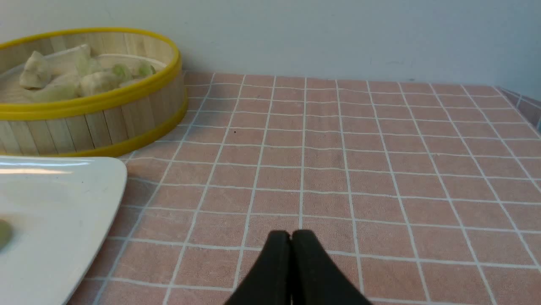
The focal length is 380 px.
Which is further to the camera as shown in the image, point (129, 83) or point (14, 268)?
point (129, 83)

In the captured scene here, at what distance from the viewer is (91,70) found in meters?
0.48

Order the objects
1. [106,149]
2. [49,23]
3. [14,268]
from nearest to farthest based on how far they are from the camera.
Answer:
[14,268]
[106,149]
[49,23]

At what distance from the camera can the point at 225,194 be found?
1.185 ft

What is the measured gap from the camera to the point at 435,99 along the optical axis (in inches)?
20.85

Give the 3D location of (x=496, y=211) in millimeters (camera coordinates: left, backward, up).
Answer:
(-206, -350, -50)

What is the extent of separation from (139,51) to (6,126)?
0.777ft

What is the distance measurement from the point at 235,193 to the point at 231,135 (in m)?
0.10

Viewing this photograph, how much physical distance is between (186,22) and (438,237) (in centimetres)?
44.4

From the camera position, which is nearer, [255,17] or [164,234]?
[164,234]

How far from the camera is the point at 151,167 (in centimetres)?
39.3

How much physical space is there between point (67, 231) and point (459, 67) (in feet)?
1.80

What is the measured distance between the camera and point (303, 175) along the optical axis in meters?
0.39

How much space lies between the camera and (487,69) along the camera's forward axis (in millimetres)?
566

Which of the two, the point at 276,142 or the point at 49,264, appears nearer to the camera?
the point at 49,264

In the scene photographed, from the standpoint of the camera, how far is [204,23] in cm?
56.1

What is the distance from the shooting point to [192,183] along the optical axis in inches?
14.69

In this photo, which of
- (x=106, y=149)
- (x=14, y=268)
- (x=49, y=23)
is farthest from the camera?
(x=49, y=23)

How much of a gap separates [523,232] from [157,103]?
37.8 centimetres

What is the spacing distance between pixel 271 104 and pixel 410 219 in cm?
24.4

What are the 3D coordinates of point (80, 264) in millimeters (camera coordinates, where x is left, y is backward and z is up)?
(139, -281, -79)

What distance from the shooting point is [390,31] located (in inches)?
21.47

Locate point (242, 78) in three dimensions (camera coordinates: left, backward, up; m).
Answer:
(0.042, -0.574, 0.117)
